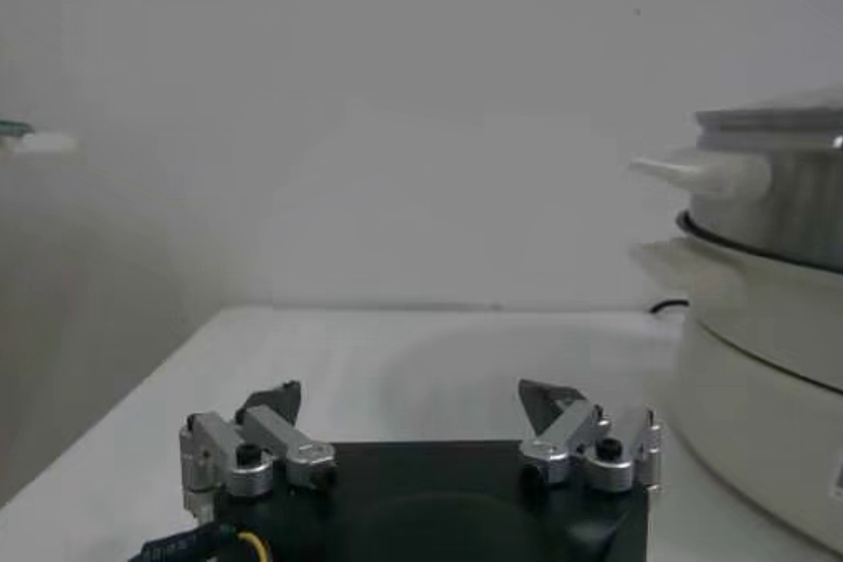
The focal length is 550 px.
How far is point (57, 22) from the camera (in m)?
0.598
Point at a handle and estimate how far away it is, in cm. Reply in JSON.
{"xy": [721, 176], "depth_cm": 28.2}
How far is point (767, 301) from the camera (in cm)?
27.8
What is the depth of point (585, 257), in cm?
61.6
